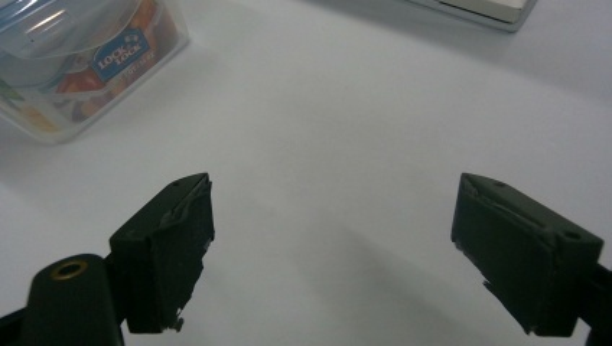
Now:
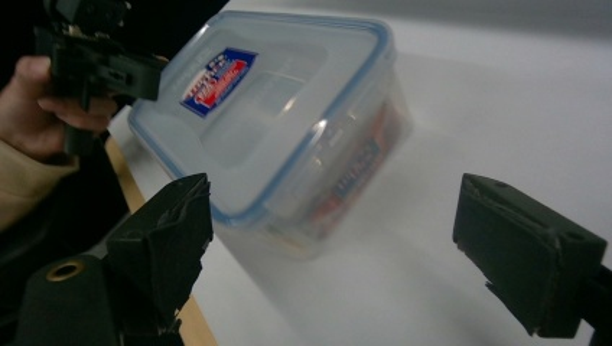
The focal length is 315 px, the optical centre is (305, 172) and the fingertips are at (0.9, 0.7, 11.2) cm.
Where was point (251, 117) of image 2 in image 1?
out of view
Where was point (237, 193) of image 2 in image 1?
out of view
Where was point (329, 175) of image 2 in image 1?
[83, 39]
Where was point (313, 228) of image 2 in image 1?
[67, 103]
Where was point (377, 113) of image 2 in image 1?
[143, 2]
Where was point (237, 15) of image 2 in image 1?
out of view
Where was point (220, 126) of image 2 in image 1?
out of view
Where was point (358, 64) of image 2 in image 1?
out of view
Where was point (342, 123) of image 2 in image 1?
out of view
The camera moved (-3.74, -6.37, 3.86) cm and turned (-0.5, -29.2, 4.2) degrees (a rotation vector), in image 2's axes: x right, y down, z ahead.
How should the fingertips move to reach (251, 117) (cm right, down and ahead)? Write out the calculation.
Match in image 1: out of view, so can't triangulate
Depth by eye ≈ 16.2 cm
Right of the camera = (x − centre x) × depth / focal length = (251 − 305) × 16.2 / 315 = -2.8 cm
Down from the camera = (y − centre y) × depth / focal length = (117 − 172) × 16.2 / 315 = -2.8 cm
From the fingertips = (right, down, depth) − fingertips = (-2.8, -2.8, 16.2) − (0.9, 0.7, 11.2) = (-3.7, -3.5, 5.0) cm
Between the fingers? no
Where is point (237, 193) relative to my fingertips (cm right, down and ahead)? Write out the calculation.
Match in image 1: out of view, so can't triangulate
Depth by eye ≈ 14.0 cm
Right of the camera = (x − centre x) × depth / focal length = (237 − 305) × 14.0 / 315 = -3.0 cm
Down from the camera = (y − centre y) × depth / focal length = (193 − 172) × 14.0 / 315 = 0.9 cm
From the fingertips = (right, down, depth) − fingertips = (-3.0, 0.9, 14.0) − (0.9, 0.7, 11.2) = (-3.9, 0.2, 2.8) cm
Between the fingers? no
